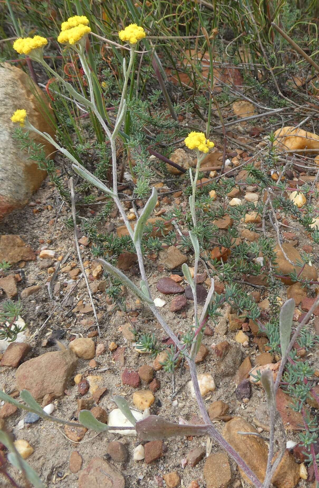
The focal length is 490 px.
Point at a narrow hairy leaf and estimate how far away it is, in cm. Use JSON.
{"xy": [165, 429], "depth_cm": 26.9}
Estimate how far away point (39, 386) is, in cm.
33.4
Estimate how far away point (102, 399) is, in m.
0.34
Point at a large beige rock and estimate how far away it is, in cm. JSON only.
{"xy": [247, 446], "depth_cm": 29.8}
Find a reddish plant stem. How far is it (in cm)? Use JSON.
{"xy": [166, 160], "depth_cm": 45.0}
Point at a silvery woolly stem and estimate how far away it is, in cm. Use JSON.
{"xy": [194, 223], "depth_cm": 34.0}
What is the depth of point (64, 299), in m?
0.39
